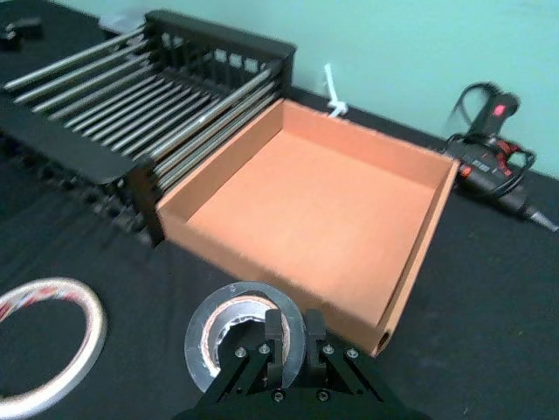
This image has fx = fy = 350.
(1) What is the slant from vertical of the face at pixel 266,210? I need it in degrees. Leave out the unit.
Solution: 89
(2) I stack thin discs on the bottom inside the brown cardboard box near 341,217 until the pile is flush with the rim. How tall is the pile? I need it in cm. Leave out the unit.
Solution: 3.8
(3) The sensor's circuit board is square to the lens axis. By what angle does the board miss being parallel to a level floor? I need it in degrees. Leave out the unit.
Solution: 43
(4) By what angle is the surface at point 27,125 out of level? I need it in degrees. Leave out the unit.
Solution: 1
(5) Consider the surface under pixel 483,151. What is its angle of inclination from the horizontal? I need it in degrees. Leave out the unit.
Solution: 23
